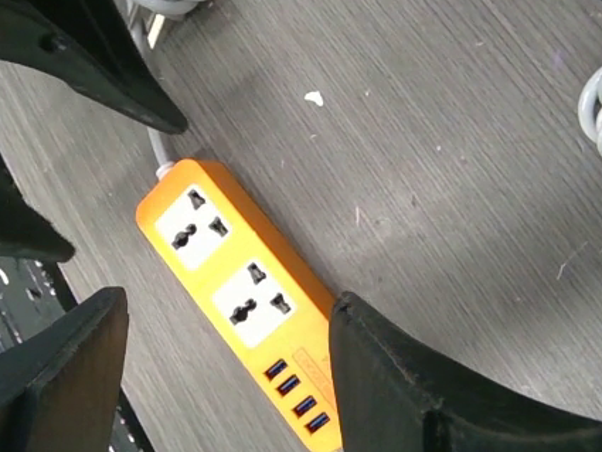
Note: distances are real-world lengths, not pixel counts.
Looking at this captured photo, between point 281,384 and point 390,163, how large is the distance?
0.394 feet

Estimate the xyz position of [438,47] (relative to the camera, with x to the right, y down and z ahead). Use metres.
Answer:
(0.065, -0.085, 0.301)

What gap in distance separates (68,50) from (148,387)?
212mm

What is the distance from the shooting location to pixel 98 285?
36.4 centimetres

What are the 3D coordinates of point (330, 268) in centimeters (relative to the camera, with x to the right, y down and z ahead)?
(1.4, 2.2, 31.8)

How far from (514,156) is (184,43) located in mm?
186

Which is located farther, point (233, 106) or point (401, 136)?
point (233, 106)

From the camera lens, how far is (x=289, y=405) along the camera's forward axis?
0.29 metres

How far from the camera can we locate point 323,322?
0.944ft

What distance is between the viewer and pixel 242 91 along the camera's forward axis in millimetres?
333

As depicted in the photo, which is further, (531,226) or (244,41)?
(244,41)

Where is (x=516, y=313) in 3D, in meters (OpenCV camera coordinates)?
(0.097, 0.040, 0.291)

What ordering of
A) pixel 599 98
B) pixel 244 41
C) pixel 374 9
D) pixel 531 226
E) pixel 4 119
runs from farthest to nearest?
pixel 4 119, pixel 244 41, pixel 374 9, pixel 531 226, pixel 599 98

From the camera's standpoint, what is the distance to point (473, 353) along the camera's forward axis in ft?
0.97

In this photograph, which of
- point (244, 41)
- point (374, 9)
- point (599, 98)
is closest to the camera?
point (599, 98)

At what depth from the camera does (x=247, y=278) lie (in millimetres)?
300

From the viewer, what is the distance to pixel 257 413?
331mm

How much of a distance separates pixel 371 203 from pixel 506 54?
3.61 inches

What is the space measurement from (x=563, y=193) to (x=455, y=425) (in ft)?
0.79

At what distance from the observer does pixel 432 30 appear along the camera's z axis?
302mm

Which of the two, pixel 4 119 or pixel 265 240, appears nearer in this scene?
pixel 265 240

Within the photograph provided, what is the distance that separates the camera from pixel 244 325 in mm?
300

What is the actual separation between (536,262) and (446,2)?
0.423 feet
